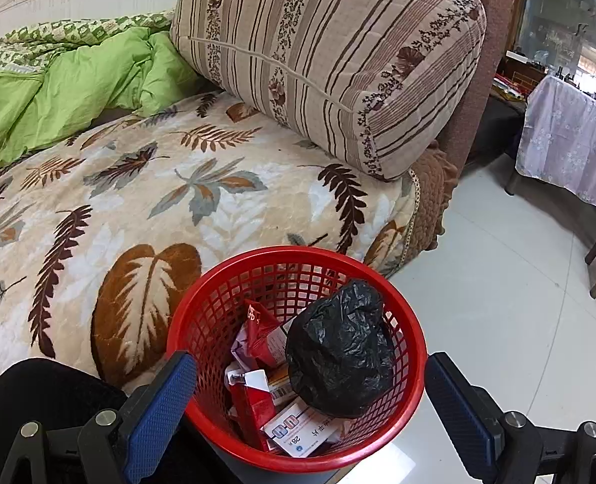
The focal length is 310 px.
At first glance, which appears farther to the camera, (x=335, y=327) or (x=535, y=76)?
(x=535, y=76)

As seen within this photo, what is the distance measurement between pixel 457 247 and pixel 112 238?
107.9cm

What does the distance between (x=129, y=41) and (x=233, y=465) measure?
0.968 meters

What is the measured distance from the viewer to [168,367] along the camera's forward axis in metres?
0.092

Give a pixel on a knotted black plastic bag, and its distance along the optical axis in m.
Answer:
[341,351], 0.222 m

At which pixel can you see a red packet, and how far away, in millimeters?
(261,326), 308 millimeters

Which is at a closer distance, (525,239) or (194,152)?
(194,152)

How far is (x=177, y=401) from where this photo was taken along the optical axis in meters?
0.088

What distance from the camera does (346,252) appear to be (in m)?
0.421

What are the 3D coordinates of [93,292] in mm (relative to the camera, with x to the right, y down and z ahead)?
(-201, 45, 250)

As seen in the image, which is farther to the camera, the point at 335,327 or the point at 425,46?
the point at 425,46

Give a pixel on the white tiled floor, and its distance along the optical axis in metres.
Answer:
(516, 296), 0.854 metres

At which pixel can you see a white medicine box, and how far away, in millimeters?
(300, 432), 243 millimeters

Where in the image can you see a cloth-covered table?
(591, 147)

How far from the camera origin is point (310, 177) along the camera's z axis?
0.432 meters

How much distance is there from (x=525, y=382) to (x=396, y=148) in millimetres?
748

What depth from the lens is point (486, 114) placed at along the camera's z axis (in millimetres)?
1308

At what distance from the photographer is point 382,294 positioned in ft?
0.912

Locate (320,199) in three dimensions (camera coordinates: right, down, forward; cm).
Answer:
(3.0, -5.6, 40.2)

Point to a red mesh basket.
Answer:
(216, 292)

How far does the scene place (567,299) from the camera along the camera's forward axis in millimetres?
849

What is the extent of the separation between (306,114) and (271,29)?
7.70 inches

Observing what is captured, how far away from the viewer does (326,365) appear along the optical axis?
224mm
